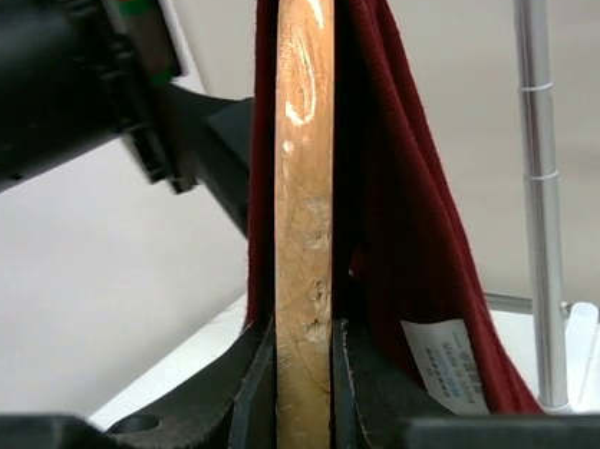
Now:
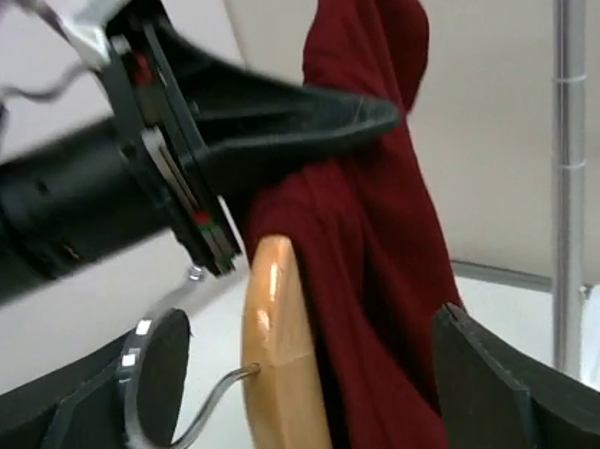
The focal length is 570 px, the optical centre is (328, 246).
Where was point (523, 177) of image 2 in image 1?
[496, 196]
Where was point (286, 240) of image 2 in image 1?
moved
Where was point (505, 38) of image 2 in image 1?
[470, 57]
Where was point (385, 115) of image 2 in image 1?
moved
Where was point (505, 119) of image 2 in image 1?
[475, 139]
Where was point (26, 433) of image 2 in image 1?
on the gripper
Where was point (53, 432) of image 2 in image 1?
on the gripper
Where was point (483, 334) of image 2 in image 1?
on the gripper
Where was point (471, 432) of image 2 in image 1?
on the gripper
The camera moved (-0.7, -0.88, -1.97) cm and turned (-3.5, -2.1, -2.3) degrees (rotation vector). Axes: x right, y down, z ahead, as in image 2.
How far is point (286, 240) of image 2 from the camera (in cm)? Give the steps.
Same point in image 1: it moved, so can't triangulate
Estimated depth ≈ 19.8 cm
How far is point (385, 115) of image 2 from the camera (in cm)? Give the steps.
Same point in image 1: it moved, so can't triangulate
Estimated depth ≈ 22.9 cm
